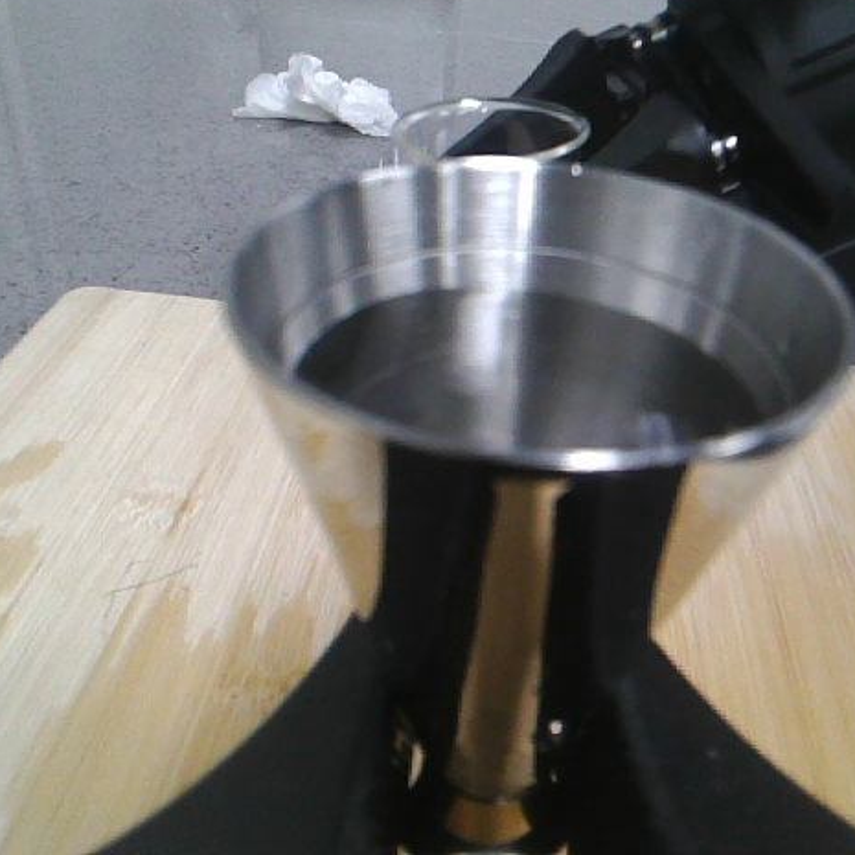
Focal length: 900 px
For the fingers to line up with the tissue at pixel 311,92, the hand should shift 4 in to the left.
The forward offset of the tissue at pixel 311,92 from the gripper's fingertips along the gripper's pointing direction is 16 in.
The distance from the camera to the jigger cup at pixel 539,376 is 4 in.
